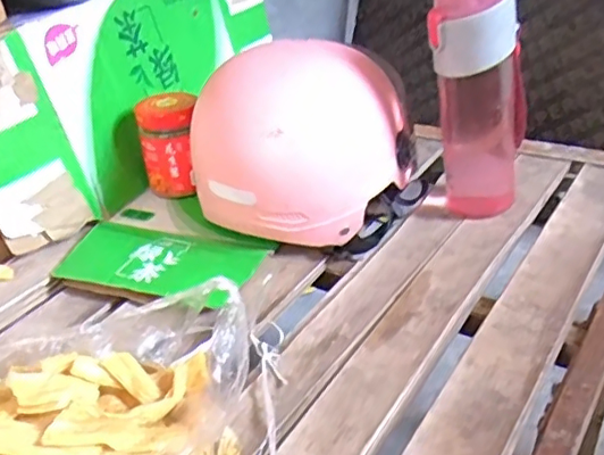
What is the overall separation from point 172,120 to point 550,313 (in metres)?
0.421

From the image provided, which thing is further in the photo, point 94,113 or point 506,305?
point 94,113

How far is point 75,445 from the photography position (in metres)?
0.336

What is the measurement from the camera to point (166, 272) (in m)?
0.600

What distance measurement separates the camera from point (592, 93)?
4.265 ft

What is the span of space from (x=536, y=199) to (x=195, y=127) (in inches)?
14.04

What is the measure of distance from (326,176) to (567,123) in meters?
0.928

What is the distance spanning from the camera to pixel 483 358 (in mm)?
477

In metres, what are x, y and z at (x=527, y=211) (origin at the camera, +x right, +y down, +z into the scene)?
(0.229, -0.017, 0.647)

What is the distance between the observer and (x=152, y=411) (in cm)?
38.4

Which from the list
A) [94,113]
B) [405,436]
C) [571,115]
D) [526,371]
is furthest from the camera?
[571,115]

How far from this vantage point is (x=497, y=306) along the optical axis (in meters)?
0.528

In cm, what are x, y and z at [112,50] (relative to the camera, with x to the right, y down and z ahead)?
(-21.5, -20.1, 72.5)

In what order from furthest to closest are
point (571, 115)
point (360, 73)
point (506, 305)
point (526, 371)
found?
point (571, 115) → point (360, 73) → point (506, 305) → point (526, 371)

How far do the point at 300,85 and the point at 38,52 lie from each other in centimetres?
26.7

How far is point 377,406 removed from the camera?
1.464 ft

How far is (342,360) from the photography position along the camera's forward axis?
0.497 meters

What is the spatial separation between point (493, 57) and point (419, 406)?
58.8 cm

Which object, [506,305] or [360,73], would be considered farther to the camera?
[360,73]

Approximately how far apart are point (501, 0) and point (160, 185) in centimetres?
40.5

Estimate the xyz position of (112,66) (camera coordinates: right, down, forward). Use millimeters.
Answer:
(-215, -183, 725)

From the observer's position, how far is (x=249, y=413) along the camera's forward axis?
0.459m

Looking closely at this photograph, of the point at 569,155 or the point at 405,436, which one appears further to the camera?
the point at 405,436
